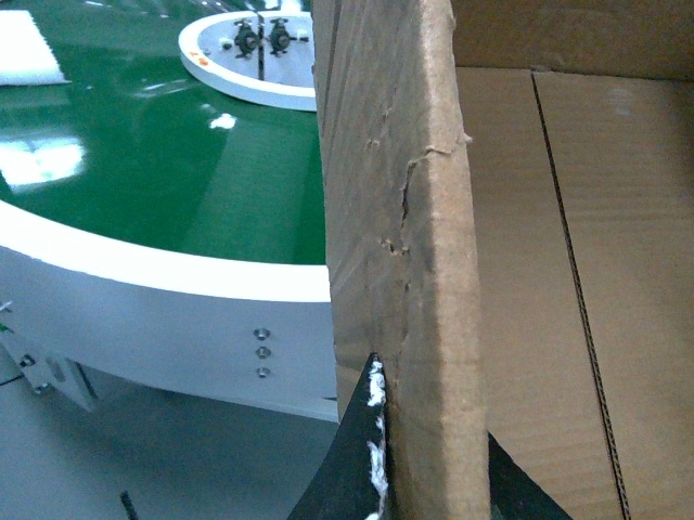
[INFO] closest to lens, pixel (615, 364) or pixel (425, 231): Pixel (425, 231).
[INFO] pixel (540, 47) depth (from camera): 28.5 cm.
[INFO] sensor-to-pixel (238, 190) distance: 70.4 cm.
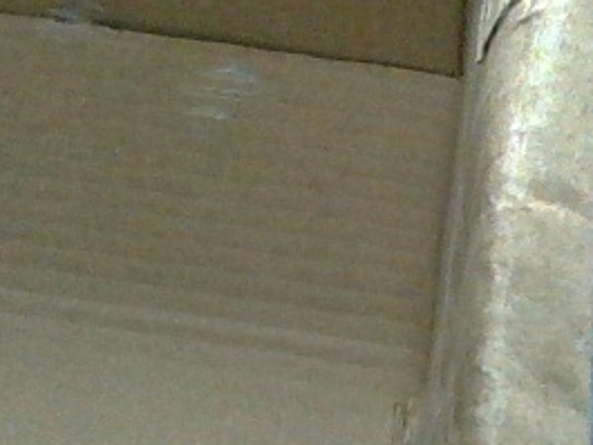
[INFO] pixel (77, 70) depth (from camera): 32.2 cm.
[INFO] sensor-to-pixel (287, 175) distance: 29.6 cm.
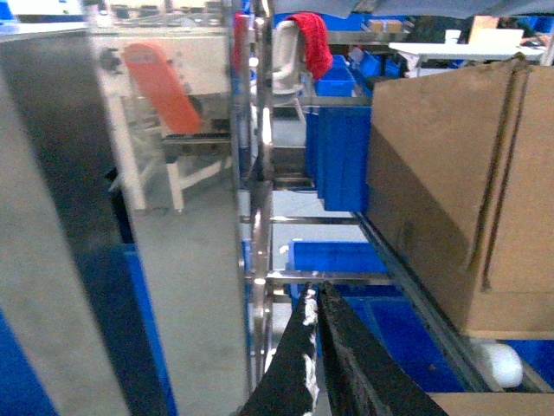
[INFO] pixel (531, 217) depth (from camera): 23.6 cm.
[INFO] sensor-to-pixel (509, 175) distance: 22.6 cm.
